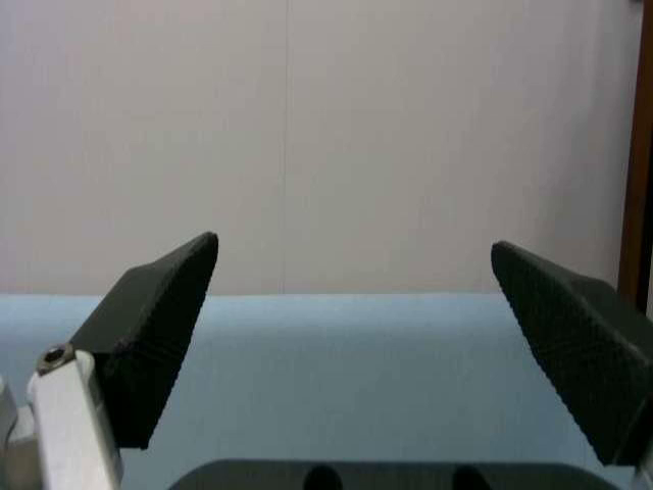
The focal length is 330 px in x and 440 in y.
How far does the spot at pixel (623, 77) lie from the point of view of this shot?
A: 30.5 cm
B: 77.8 cm
C: 48.7 cm
D: 124.2 cm
Answer: B: 77.8 cm
Depth estimate for the spot at pixel (532, 370), please.
A: 122.6 cm
B: 63.5 cm
C: 32.9 cm
D: 17.0 cm
Answer: B: 63.5 cm
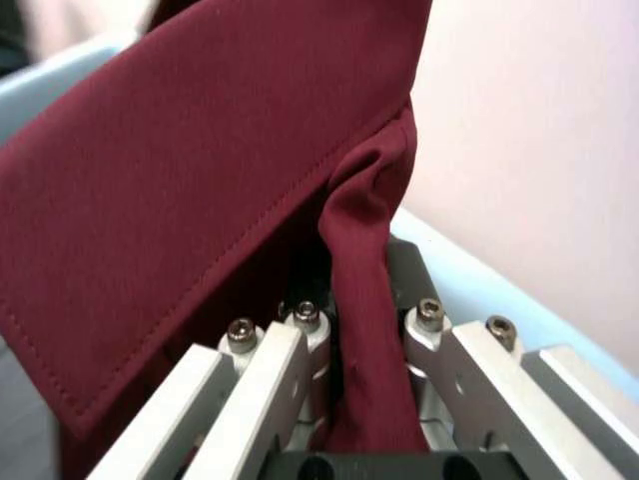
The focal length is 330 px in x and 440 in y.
How far does the spot at pixel (356, 126) lie from the point of view of this shot?
A: 6.6 cm
B: 21.4 cm
C: 11.9 cm
D: 38.7 cm
Answer: C: 11.9 cm
Depth estimate for the spot at pixel (390, 70), please.
A: 6.8 cm
B: 12.7 cm
C: 23.8 cm
D: 44.6 cm
Answer: B: 12.7 cm
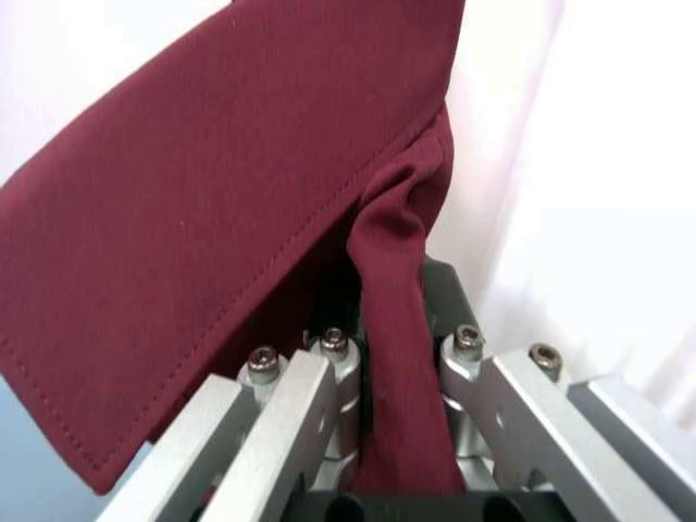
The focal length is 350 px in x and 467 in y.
How far does the spot at pixel (533, 446) lie from the point of view of this shot?
A: 4.2 cm
B: 2.5 cm
C: 6.9 cm
D: 1.5 cm
Answer: C: 6.9 cm
Depth estimate for the spot at pixel (435, 122), please.
A: 13.0 cm
B: 5.3 cm
C: 8.3 cm
Answer: A: 13.0 cm
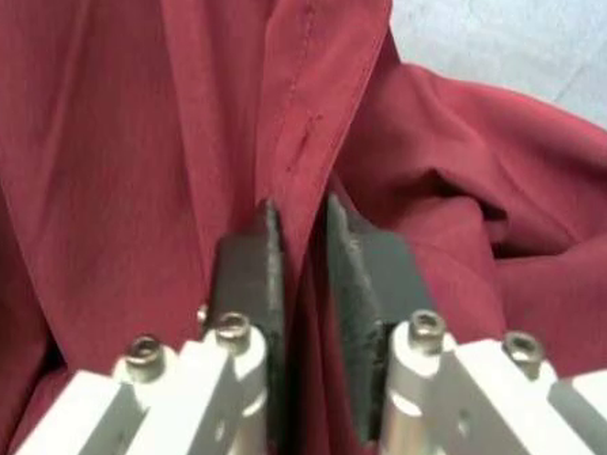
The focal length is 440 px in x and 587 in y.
How far does the spot at pixel (519, 45) lie from the point of view of this shot?
A: 65.5 cm
B: 124.7 cm
C: 34.4 cm
Answer: C: 34.4 cm
Depth estimate for the spot at pixel (207, 107), please.
A: 12.9 cm
B: 25.7 cm
Answer: A: 12.9 cm
